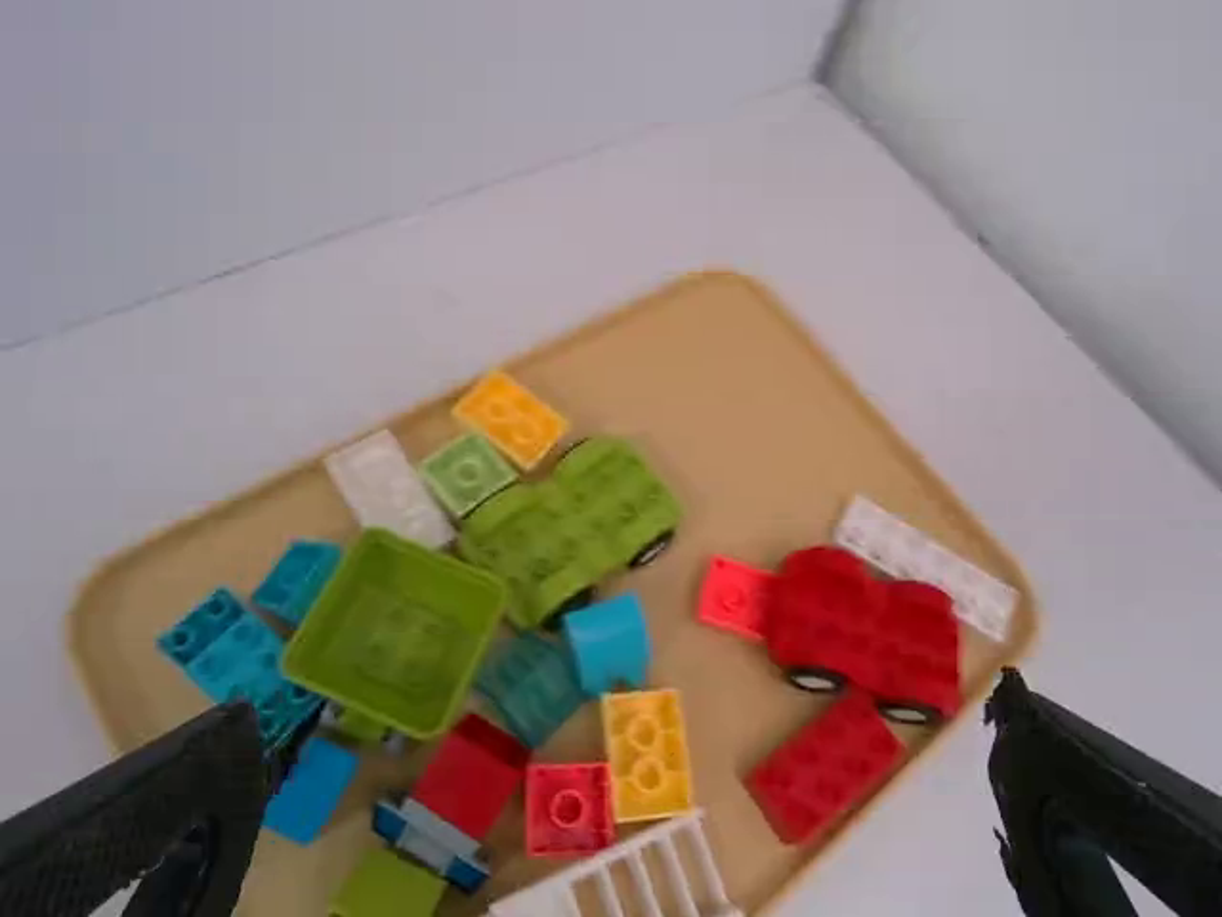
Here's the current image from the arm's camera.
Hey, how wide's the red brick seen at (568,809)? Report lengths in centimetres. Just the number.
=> 3.3
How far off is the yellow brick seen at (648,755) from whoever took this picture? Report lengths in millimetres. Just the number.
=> 297
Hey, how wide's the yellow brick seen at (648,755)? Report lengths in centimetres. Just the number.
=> 3.3
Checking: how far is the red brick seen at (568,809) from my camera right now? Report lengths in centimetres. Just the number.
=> 28.2
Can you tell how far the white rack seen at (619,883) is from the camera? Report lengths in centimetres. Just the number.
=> 27.8
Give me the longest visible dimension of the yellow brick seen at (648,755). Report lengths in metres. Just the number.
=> 0.048
